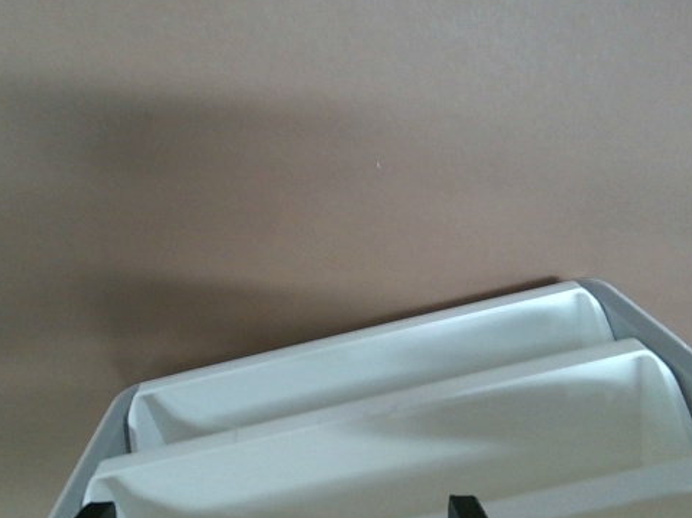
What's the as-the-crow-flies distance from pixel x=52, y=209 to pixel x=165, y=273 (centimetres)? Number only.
6.4

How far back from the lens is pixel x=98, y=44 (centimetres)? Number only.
25.5

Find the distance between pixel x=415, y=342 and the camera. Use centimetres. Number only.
29.8

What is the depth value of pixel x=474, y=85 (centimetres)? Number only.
27.6

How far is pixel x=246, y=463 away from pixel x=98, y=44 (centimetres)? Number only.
20.1

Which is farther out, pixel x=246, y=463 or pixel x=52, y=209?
pixel x=52, y=209

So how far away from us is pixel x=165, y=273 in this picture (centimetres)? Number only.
29.8

